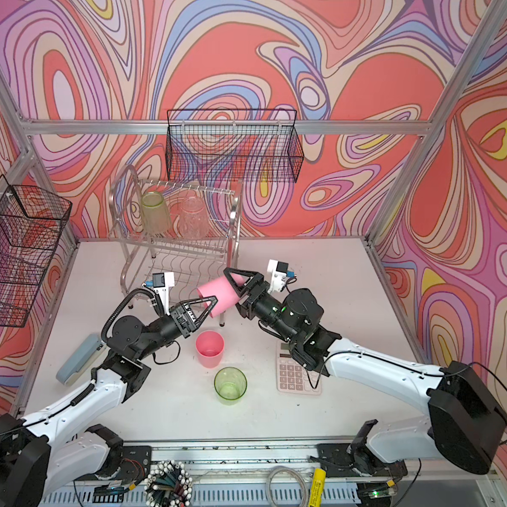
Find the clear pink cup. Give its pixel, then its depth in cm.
(192, 213), 81.2 cm
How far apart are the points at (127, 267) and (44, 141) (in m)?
0.47
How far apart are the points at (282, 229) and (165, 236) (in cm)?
47.3
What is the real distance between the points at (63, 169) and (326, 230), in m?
1.01
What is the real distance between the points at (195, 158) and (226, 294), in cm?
55.0
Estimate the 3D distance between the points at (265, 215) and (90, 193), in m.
0.65
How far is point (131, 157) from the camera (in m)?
1.02
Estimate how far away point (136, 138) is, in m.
0.98
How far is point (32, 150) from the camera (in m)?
0.95
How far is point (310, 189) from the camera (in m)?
1.13
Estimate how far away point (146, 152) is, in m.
1.01
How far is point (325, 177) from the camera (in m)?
1.09
